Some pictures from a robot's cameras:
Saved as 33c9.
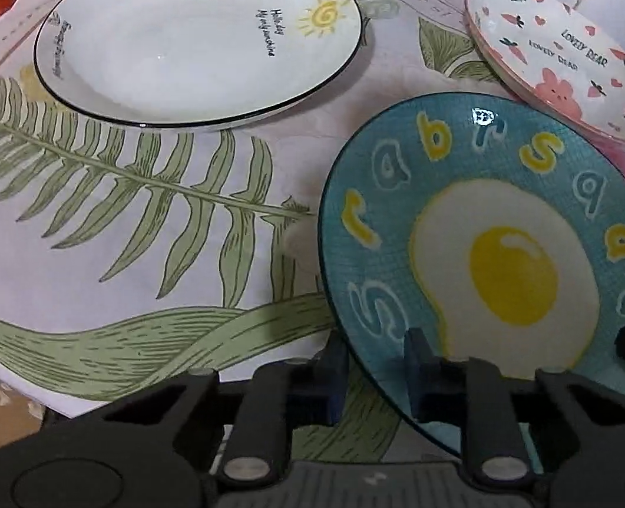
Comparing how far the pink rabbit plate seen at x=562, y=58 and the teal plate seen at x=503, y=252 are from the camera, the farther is the pink rabbit plate.
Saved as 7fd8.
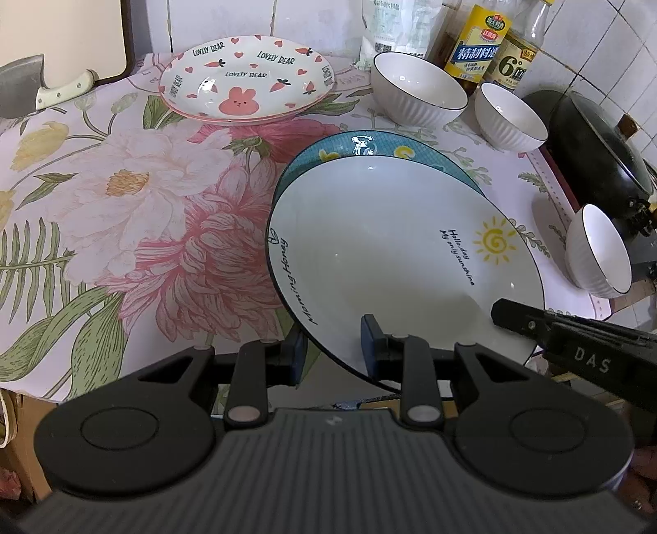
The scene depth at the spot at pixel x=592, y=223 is 0.289 m.
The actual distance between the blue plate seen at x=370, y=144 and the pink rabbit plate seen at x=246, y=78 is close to 0.191 m.
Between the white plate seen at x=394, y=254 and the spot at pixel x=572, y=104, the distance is 0.481 m.
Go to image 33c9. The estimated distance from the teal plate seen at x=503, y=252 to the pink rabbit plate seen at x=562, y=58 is 0.245 m.
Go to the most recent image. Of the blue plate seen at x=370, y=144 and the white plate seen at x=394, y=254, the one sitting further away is the blue plate.
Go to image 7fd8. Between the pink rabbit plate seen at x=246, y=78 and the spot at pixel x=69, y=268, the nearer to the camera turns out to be the spot at pixel x=69, y=268.
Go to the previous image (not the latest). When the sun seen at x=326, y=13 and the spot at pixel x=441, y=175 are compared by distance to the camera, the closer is the spot at pixel x=441, y=175.
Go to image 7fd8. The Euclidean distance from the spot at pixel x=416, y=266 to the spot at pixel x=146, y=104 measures 0.346 m.
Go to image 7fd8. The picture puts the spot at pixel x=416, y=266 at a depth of 0.215 m.
